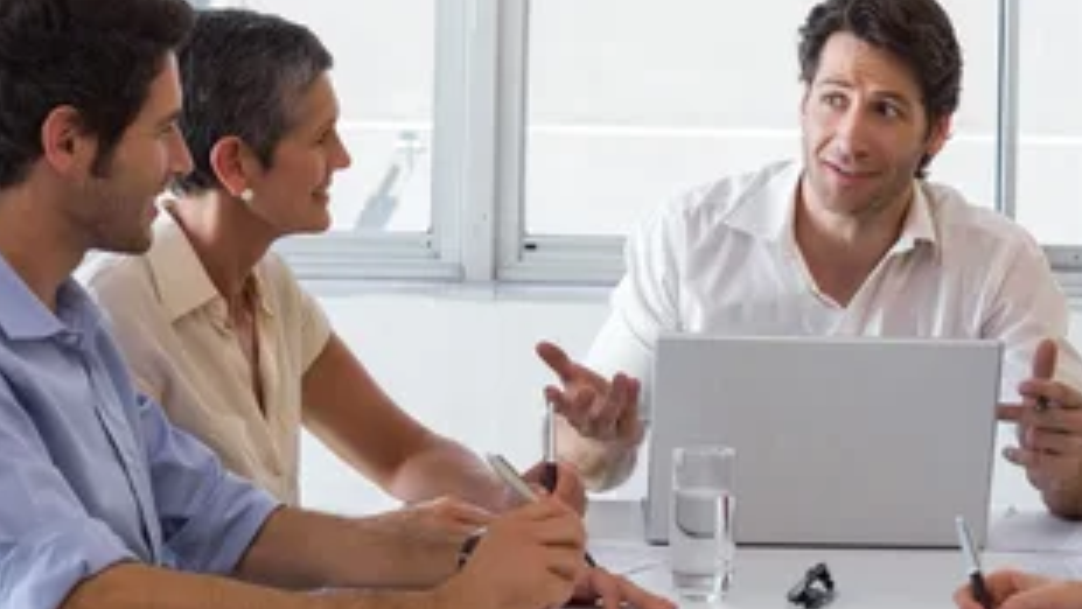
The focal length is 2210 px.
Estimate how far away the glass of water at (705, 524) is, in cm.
197.8
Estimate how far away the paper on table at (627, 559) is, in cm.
218.2
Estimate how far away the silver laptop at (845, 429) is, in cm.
220.3
